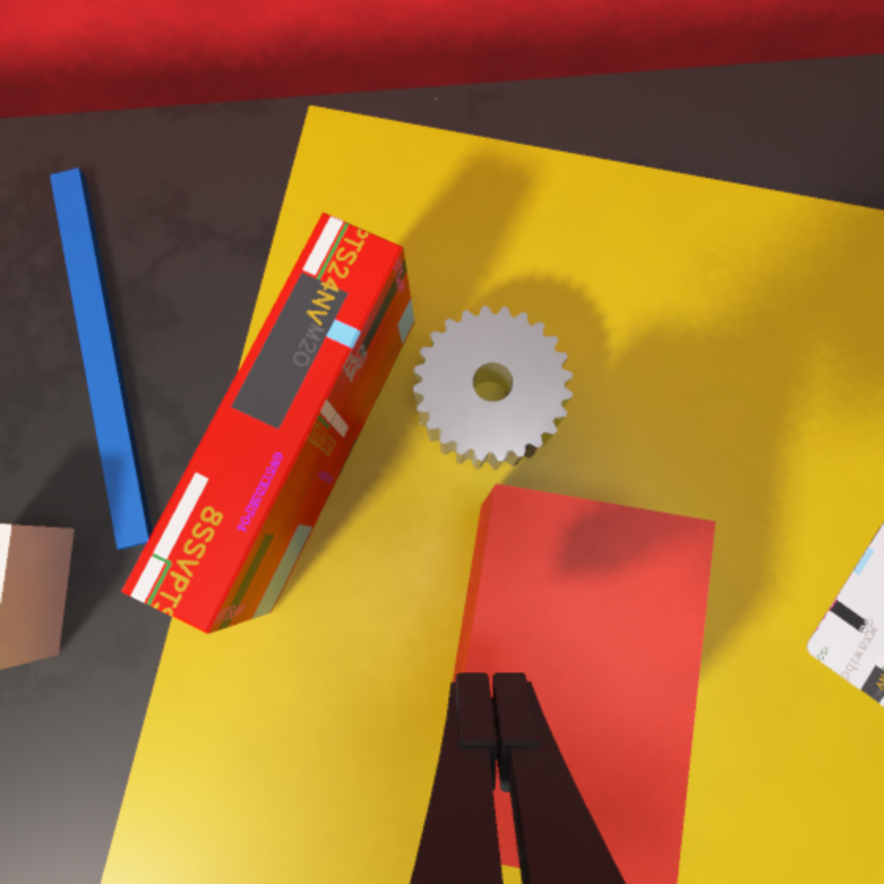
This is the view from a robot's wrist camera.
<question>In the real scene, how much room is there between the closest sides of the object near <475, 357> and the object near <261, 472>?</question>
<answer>Approximately 1.0 centimeters</answer>
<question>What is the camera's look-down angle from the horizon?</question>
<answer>Approximately 80°</answer>
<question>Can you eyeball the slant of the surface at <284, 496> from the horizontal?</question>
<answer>Approximately 89°</answer>
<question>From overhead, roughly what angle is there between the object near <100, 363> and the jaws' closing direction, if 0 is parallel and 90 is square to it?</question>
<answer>Approximately 76°</answer>
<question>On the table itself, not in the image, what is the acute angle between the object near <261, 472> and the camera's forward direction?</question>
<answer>Approximately 29°</answer>
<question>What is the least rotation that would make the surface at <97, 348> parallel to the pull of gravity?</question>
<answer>Approximately 90°</answer>
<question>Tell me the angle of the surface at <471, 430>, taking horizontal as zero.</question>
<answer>Approximately 0°</answer>
